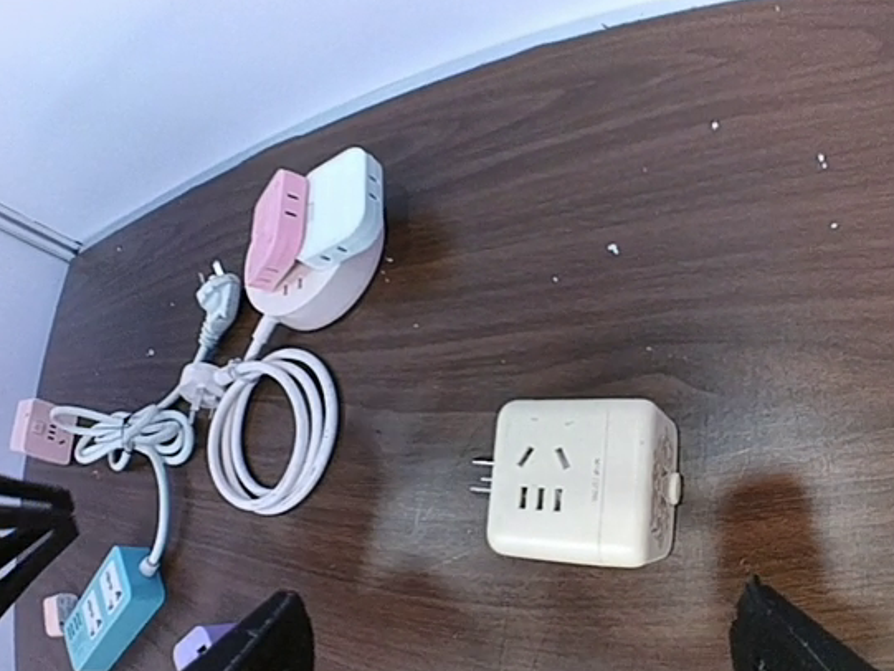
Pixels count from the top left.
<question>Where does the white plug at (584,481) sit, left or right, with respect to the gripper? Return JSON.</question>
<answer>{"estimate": "right"}</answer>
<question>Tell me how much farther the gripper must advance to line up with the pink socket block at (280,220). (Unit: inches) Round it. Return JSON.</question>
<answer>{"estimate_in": 9}</answer>
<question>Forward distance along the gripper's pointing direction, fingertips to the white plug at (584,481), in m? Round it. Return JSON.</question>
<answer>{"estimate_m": 0.08}</answer>
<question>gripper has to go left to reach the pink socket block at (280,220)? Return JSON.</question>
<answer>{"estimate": true}</answer>
